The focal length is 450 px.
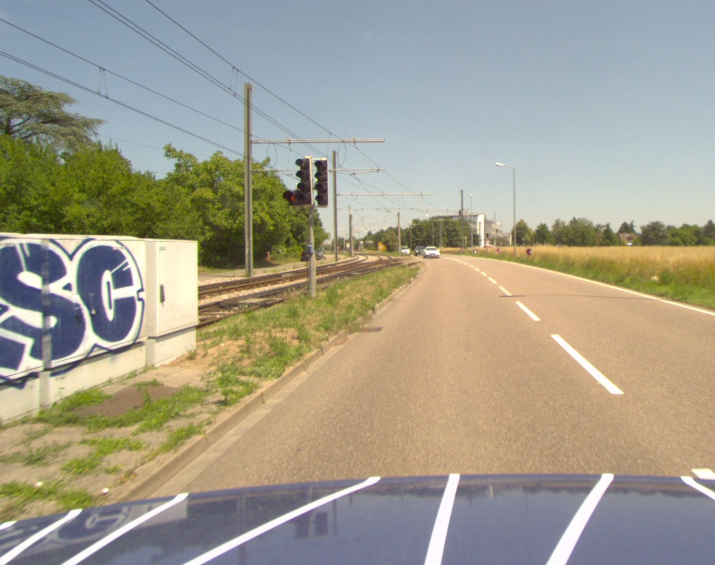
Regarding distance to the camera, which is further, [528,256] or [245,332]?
[528,256]

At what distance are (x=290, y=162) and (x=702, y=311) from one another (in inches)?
861

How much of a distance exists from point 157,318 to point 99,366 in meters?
0.88

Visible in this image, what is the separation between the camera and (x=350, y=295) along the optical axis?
1323cm

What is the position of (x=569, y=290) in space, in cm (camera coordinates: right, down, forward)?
(711, 32, 1405)

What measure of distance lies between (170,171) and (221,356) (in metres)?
41.5

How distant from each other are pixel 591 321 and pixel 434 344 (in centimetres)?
358

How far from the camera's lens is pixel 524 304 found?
38.0 ft

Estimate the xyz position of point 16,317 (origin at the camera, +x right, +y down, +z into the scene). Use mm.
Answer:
(-2491, 239, 4125)

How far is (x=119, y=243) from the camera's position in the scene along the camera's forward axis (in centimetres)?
2499

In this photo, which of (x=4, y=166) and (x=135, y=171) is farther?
(x=135, y=171)

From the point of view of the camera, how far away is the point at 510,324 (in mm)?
8953

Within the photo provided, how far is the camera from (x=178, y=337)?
6.08 meters

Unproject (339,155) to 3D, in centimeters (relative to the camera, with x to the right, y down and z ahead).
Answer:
(-161, -1443, 5197)

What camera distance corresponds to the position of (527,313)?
33.4 feet

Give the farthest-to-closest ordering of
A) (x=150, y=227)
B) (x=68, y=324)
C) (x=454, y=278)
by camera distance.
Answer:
(x=150, y=227) > (x=454, y=278) > (x=68, y=324)

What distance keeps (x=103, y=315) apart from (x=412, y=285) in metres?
14.2

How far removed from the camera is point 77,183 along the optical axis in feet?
83.2

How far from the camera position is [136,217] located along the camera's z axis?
85.5ft

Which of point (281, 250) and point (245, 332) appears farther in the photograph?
point (281, 250)

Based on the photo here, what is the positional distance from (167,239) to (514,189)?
26.7 metres

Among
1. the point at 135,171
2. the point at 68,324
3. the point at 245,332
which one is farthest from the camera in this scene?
the point at 135,171

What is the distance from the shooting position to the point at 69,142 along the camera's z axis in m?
38.5
